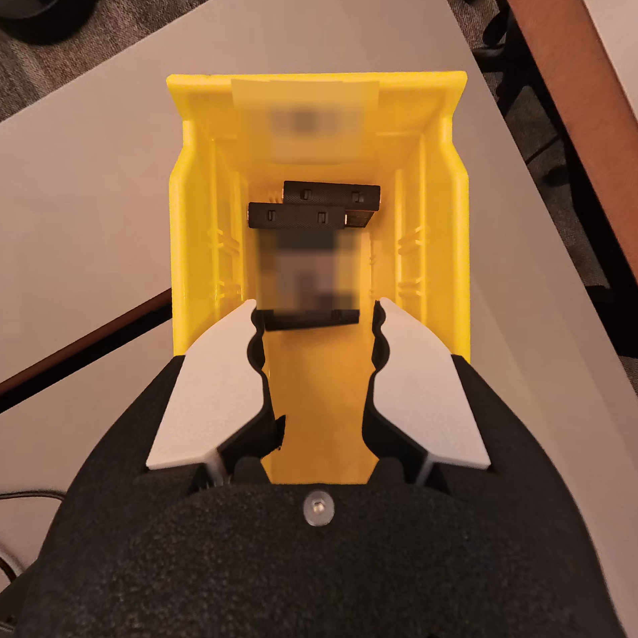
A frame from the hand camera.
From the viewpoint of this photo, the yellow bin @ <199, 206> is 11 cm away.
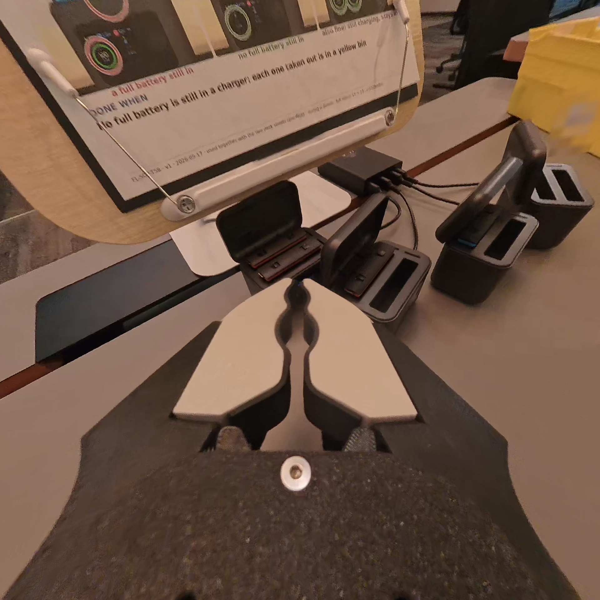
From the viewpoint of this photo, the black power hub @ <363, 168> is 33 cm away.
